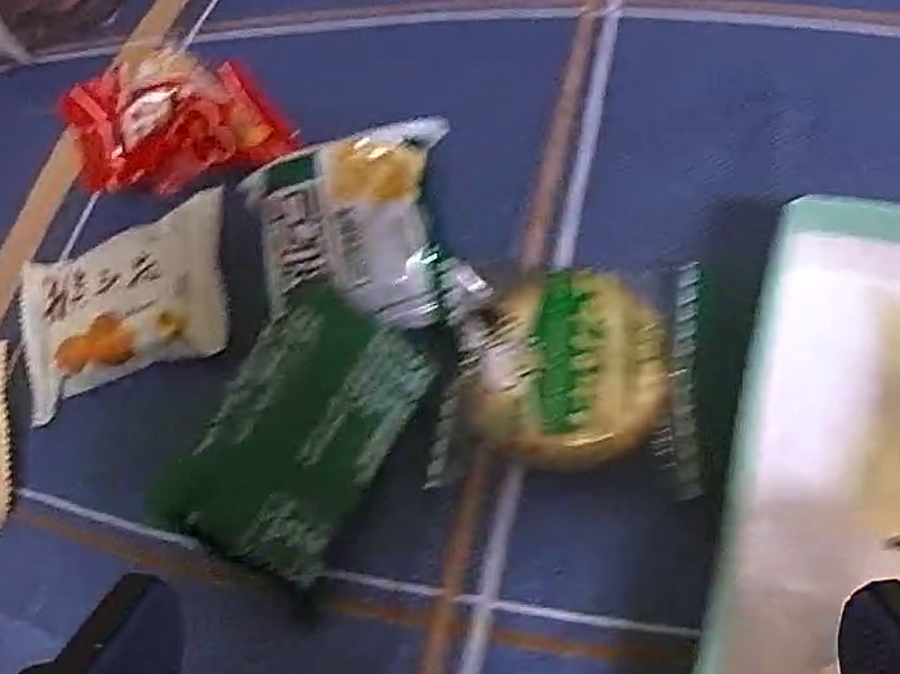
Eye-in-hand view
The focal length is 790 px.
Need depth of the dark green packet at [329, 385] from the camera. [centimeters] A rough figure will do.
around 19 cm
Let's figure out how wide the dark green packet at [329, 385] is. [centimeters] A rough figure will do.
around 4 cm
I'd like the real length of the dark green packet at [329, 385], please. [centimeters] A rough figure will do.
around 7 cm
